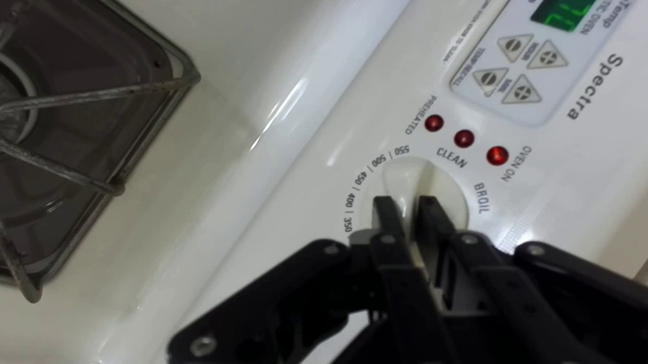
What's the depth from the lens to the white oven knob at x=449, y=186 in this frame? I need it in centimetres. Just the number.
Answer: 18.3
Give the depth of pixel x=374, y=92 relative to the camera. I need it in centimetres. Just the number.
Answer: 22.4
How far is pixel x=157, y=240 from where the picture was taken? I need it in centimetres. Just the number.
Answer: 35.9
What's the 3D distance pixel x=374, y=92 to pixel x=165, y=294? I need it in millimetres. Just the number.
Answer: 268
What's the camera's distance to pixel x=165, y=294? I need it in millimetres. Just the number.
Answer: 361
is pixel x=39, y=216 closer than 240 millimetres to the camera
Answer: No.
